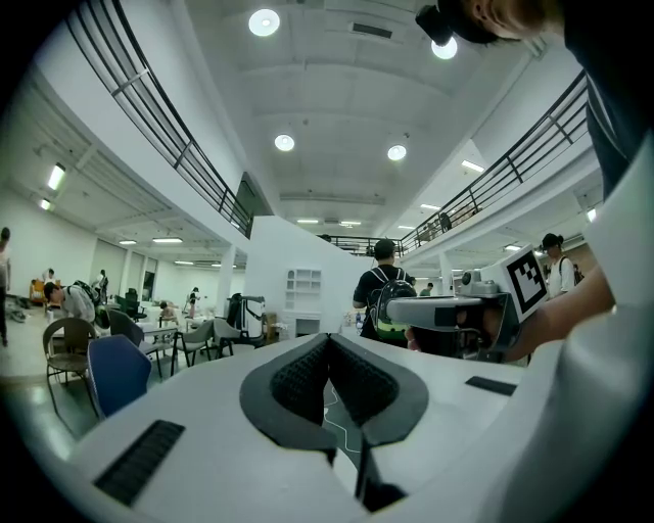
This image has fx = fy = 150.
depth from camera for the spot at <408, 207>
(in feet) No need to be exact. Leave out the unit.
24
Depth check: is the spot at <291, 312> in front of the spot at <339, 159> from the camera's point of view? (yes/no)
Yes
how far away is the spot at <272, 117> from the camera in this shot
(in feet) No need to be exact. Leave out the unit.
13
